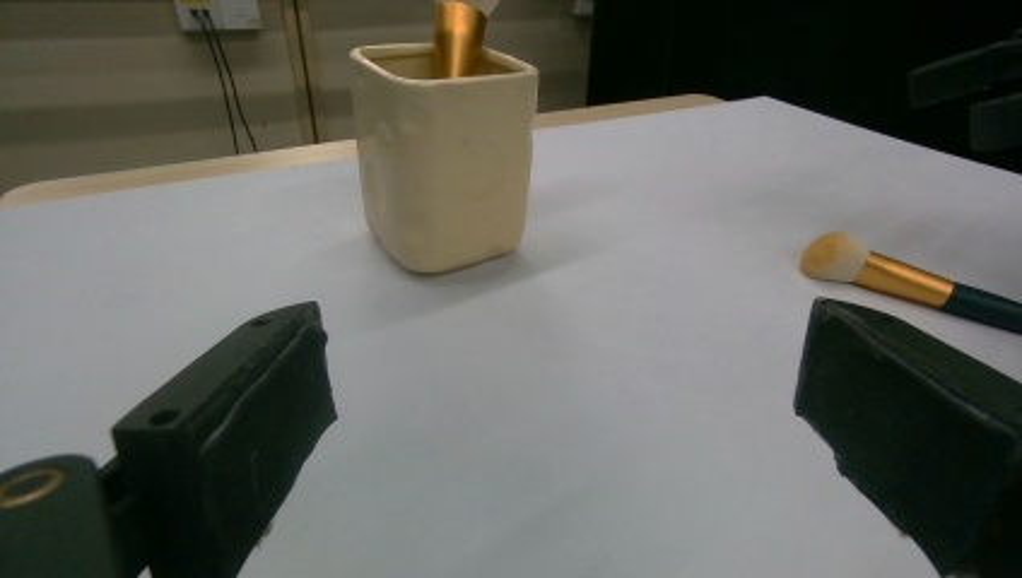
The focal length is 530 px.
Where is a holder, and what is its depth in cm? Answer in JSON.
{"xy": [447, 155], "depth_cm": 25.4}
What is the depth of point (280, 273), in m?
0.29
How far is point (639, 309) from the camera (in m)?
0.29
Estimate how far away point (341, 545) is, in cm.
17.0
